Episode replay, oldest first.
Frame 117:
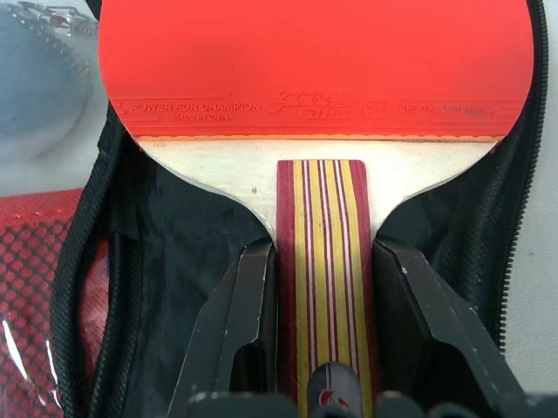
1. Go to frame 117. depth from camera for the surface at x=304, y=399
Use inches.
Roughly 2.9 inches.
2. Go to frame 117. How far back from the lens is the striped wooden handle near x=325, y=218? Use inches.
Roughly 3.6 inches.
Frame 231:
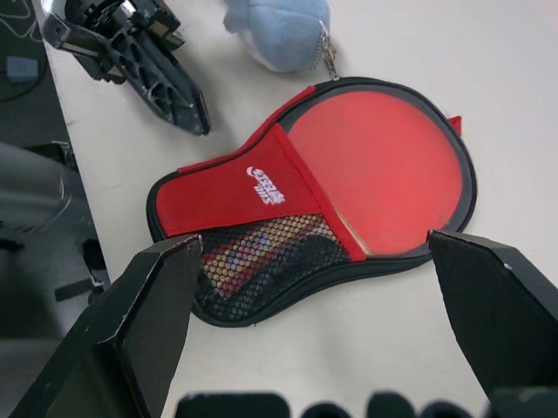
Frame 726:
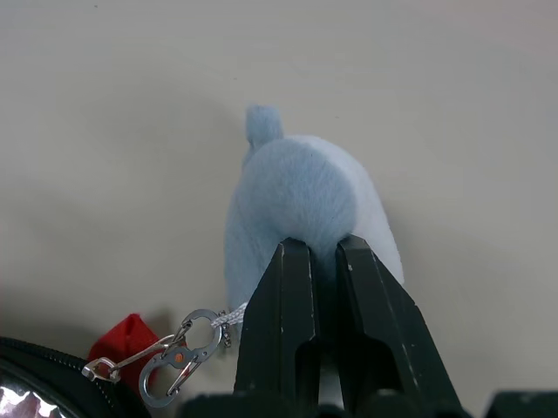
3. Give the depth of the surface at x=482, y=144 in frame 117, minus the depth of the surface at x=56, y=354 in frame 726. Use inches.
-0.9 inches.
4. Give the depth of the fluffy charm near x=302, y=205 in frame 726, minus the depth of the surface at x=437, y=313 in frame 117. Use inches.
0.9 inches.
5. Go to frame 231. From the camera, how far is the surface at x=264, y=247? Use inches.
Roughly 9.6 inches.
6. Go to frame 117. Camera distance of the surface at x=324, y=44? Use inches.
Roughly 4.2 inches.
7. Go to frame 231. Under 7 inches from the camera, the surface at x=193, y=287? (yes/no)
Yes.
